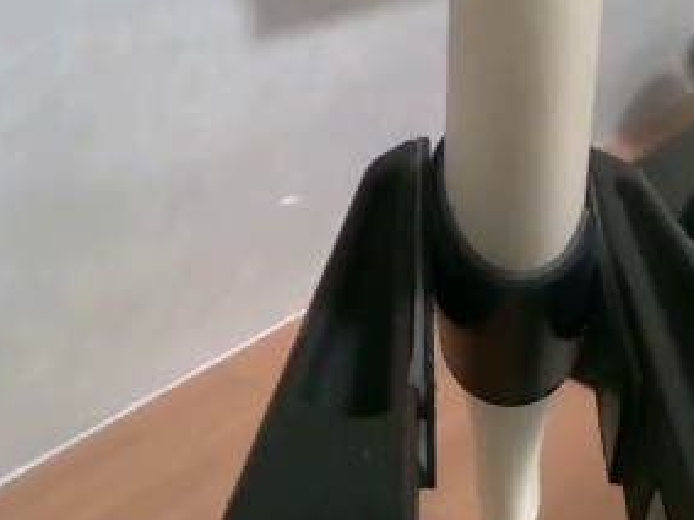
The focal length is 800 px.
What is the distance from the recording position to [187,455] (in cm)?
67.0

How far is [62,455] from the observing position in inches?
26.73

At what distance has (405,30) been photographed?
797 mm

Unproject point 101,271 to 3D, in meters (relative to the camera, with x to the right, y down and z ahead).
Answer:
(-0.201, 0.008, 0.683)

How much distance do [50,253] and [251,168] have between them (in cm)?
18.9

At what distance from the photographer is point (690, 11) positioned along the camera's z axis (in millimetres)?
1036

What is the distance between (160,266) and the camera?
718mm

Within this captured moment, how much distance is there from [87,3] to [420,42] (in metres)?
0.354

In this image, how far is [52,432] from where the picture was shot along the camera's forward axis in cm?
71.2

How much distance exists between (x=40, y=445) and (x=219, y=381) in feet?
0.511

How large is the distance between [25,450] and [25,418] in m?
0.031

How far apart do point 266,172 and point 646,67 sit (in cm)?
56.3

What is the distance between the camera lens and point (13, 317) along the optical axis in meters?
0.648

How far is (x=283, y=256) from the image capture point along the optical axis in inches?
32.10

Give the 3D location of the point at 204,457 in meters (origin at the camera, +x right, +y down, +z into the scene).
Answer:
(-0.113, 0.160, 0.666)

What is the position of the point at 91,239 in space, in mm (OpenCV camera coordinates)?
(-204, -18, 664)

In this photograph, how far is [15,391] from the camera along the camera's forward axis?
0.675 meters

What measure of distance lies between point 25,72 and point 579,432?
1.579 ft
